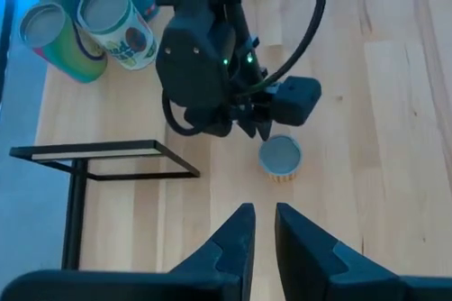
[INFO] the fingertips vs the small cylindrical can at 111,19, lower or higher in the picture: lower
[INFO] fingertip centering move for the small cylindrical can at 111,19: left: 6.2 inches and up: 3.9 inches
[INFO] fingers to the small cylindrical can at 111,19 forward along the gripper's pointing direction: 10.8 inches
